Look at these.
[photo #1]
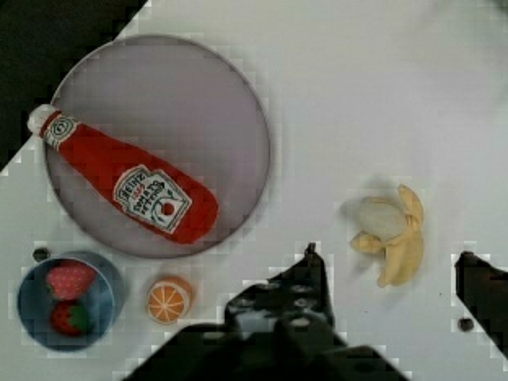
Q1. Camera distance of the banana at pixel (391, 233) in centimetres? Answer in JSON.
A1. {"value_cm": 55.9}

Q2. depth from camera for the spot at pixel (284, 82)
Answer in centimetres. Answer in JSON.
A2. {"value_cm": 58.6}

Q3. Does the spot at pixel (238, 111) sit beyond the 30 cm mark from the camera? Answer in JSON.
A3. {"value": true}

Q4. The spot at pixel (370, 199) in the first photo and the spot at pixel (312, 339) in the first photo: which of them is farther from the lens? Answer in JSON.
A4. {"value": "spot at pixel (370, 199) in the first photo"}

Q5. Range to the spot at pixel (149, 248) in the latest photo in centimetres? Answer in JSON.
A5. {"value_cm": 58.4}

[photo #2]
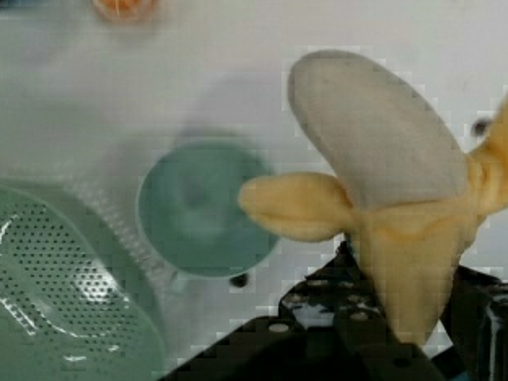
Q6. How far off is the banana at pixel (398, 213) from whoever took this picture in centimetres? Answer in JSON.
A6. {"value_cm": 16.1}

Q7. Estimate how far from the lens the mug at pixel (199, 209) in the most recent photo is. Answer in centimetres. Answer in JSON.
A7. {"value_cm": 45.2}

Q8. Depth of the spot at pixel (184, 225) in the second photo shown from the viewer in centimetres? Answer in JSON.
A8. {"value_cm": 45.3}

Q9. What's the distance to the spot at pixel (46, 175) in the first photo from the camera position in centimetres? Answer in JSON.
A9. {"value_cm": 59.6}

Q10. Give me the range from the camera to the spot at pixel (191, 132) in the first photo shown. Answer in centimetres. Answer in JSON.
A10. {"value_cm": 58.2}

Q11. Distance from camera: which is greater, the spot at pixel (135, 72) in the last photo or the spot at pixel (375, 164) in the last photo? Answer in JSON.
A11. {"value": "spot at pixel (135, 72) in the last photo"}

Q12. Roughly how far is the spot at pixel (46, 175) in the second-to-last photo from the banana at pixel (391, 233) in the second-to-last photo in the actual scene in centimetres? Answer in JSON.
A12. {"value_cm": 39.8}

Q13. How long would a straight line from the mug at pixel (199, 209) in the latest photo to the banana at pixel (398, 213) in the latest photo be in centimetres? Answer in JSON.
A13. {"value_cm": 30.7}

